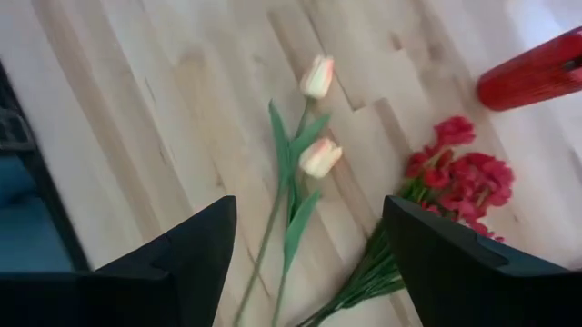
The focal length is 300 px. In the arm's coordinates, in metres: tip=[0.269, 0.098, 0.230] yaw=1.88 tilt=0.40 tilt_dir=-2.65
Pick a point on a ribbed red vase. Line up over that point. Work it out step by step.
Ribbed red vase: at (538, 76)
Spot straight below the gripper: (314, 182)
Offset right in the image: about 0.207 m
Offset up in the image: about 0.101 m
Image right, in the arm's axes = (cos(yaw), sin(yaw)) = (cos(1.88), sin(1.88)) = (-0.304, 0.953)
Image up, in the arm's axes = (-sin(yaw), cos(yaw)) = (-0.953, -0.304)
Move = offset right * image right + offset up * image up = 0.207 * (-0.304, 0.953) + 0.101 * (-0.953, -0.304) = (-0.159, 0.167) m
Target = tip + move = (0.269, 0.098) + (-0.159, 0.167) = (0.110, 0.265) m
Length of the move = sqrt((-0.159)^2 + 0.167^2) = 0.231 m
Already lined up (within 0.02 m)? 0.231 >= 0.02, so no
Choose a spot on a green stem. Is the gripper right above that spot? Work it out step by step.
Green stem: at (282, 189)
Spot straight below the gripper: (314, 182)
Offset right in the image: about -0.037 m
Offset up in the image: about -0.008 m
Image right, in the arm's axes = (cos(yaw), sin(yaw)) = (cos(1.88), sin(1.88)) = (-0.304, 0.953)
Image up, in the arm's axes = (-sin(yaw), cos(yaw)) = (-0.953, -0.304)
Move = offset right * image right + offset up * image up = -0.037 * (-0.304, 0.953) + (-0.008) * (-0.953, -0.304) = (0.019, -0.033) m
Target = tip + move = (0.269, 0.098) + (0.019, -0.033) = (0.288, 0.065) m
Length of the move = sqrt(0.019^2 + (-0.033)^2) = 0.038 m
Lined up (within 0.02 m)? 0.038 >= 0.02, so no
